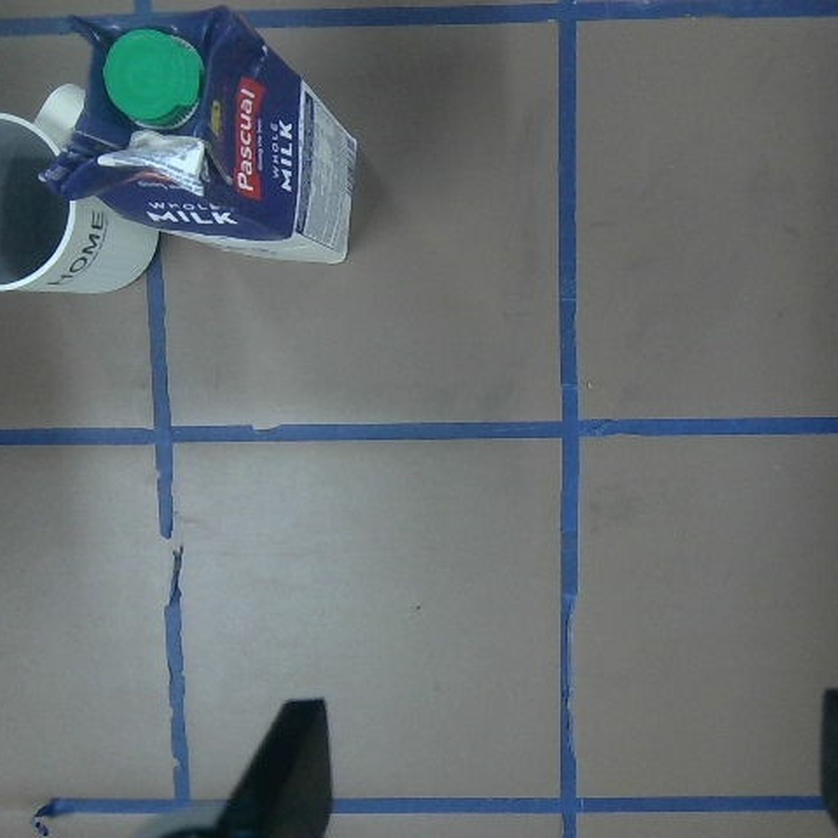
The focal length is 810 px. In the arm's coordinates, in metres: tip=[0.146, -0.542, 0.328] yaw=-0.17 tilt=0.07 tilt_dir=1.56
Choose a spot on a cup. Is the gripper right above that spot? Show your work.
Cup: at (20, 236)
Spot straight below the gripper: (538, 491)
Gap right in the picture ≈ -0.288 m
Gap up in the picture ≈ 0.154 m
Picture right, in the arm's axes = (cos(yaw), sin(yaw)) = (cos(-0.17), sin(-0.17)) = (0.986, -0.169)
Picture up, in the arm's axes = (-sin(yaw), cos(yaw)) = (0.169, 0.986)
Move = gap right * picture right + gap up * picture up = -0.288 * (0.986, -0.169) + 0.154 * (0.169, 0.986) = (-0.258, 0.201) m
Goal = tip + move = (0.146, -0.542) + (-0.258, 0.201) = (-0.112, -0.341) m
Length of the move = sqrt((-0.258)^2 + 0.201^2) = 0.327 m
Lined up (within 0.02 m)? 0.327 >= 0.02, so no
